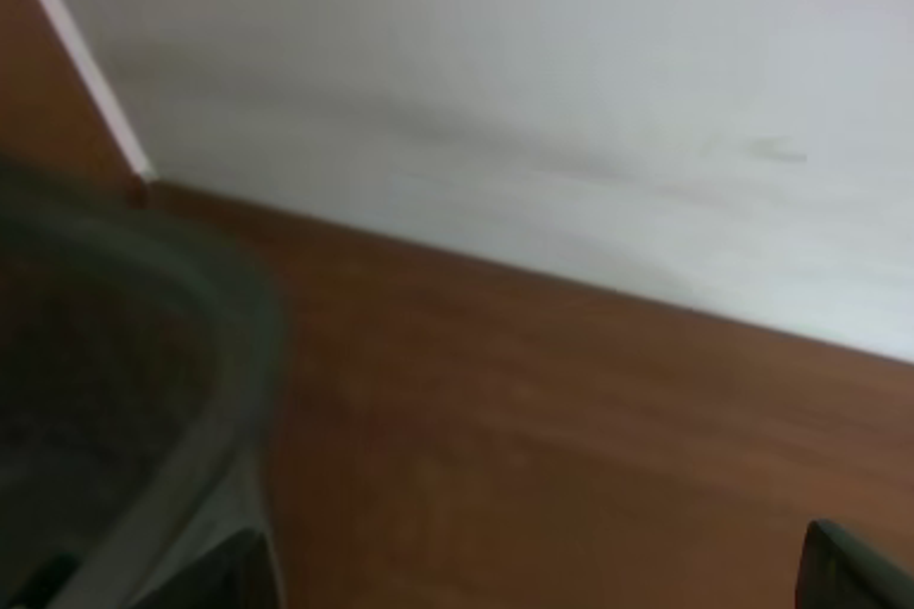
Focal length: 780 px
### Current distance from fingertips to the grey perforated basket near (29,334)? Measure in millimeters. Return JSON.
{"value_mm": 386}

